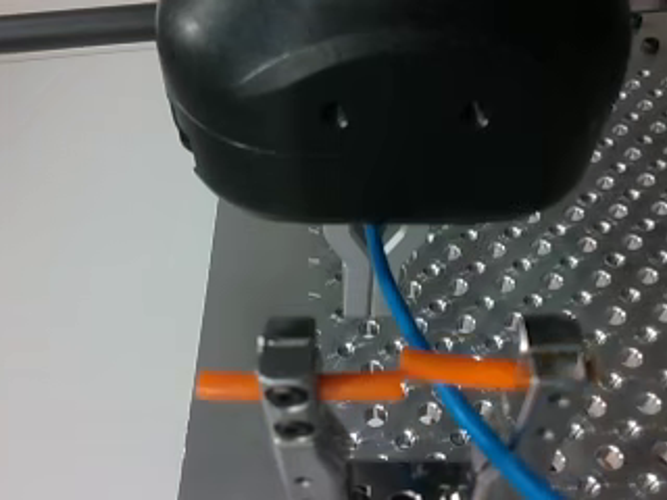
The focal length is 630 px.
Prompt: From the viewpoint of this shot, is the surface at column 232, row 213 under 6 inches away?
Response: No

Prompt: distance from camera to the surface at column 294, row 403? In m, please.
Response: 0.066 meters

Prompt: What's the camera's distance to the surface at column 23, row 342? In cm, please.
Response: 28.5 centimeters

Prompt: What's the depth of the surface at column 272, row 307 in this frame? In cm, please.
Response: 27.7 centimeters

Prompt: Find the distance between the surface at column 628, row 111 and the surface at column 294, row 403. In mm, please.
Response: 343 millimeters

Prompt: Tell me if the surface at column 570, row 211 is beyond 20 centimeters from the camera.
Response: Yes

